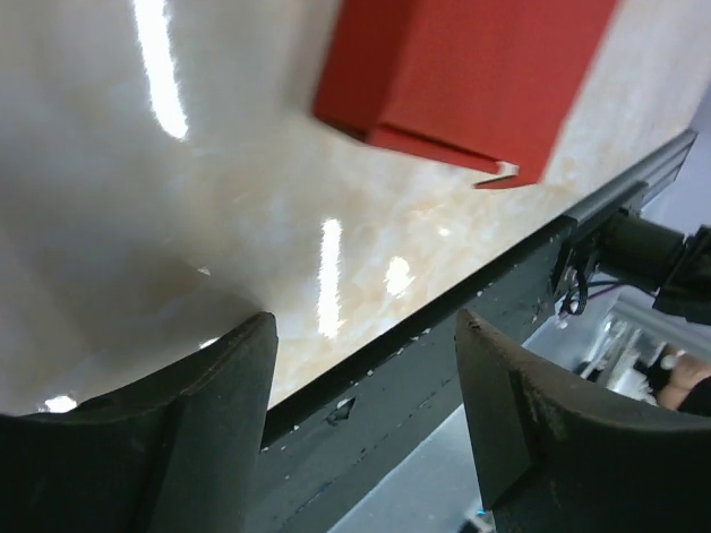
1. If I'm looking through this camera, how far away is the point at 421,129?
0.119 m
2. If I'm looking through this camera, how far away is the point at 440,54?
0.110 m
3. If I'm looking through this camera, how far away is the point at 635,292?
0.733 m
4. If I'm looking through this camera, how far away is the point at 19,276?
0.092 m
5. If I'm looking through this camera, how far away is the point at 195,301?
0.127 m
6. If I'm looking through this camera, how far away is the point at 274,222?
0.135 m
